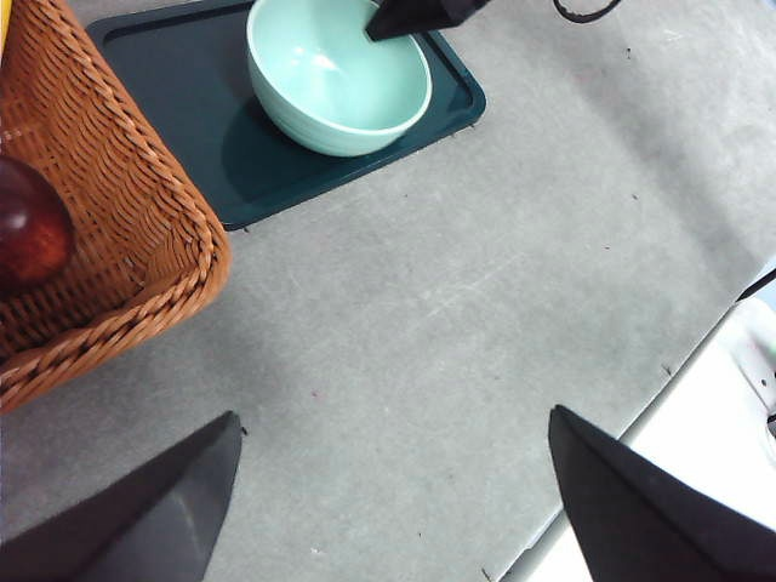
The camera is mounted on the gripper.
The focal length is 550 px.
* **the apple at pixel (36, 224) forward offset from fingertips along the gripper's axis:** 5.0 inches
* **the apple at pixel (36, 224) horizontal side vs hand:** left
